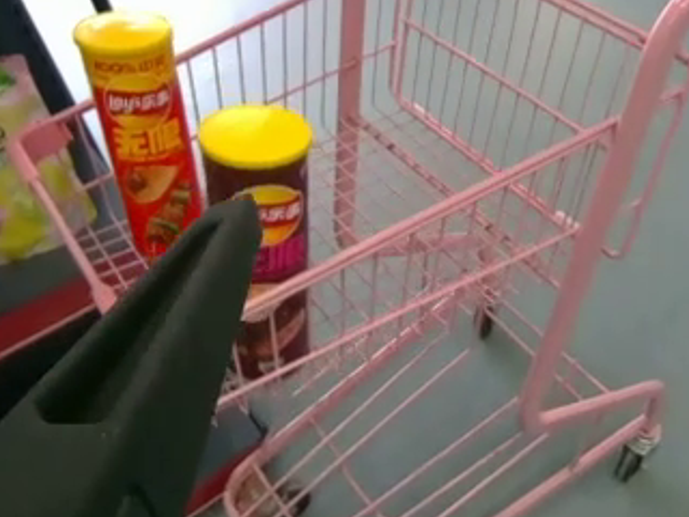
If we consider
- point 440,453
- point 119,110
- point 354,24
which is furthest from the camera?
point 440,453

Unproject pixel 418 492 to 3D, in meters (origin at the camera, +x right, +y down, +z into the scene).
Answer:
(0.115, 0.357, 1.076)

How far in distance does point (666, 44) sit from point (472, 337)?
32.90 inches

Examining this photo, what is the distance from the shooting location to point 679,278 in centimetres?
130.6

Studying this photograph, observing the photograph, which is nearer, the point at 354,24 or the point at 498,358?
the point at 354,24

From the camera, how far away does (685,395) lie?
45.31 inches

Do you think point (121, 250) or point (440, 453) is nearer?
point (121, 250)

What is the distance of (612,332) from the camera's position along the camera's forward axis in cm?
125.1

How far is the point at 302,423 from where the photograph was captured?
3.770ft

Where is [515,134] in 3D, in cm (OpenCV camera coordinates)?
(40.9, -29.4, 164.4)

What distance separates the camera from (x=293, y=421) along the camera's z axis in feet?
3.775

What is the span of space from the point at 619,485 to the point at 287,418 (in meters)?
0.542

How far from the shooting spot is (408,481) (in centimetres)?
107.1

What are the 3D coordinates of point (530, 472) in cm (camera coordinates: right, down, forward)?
(28.9, 33.6, 107.0)

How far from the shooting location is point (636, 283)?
1.311 m

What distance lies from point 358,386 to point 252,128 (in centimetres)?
80.2

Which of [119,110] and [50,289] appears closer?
[119,110]

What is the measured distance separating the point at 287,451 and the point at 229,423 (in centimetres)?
10.3

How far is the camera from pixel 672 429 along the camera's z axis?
1.115 meters

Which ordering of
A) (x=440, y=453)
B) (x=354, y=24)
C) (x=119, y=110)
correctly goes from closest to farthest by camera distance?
1. (x=119, y=110)
2. (x=354, y=24)
3. (x=440, y=453)

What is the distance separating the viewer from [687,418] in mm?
1122

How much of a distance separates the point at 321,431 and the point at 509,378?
32.3 centimetres

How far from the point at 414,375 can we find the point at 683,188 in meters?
0.770
